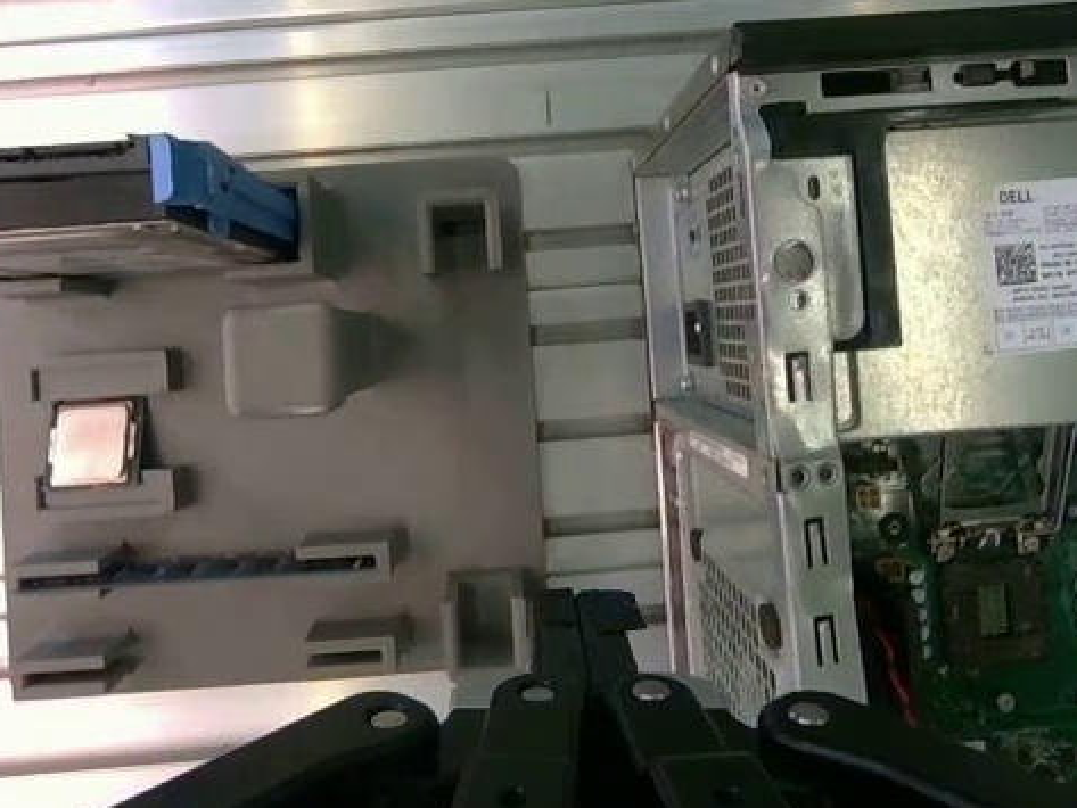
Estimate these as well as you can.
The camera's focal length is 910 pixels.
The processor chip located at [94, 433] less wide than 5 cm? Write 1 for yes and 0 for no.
1

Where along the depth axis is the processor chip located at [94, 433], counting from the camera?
Its depth is about 0.356 m.

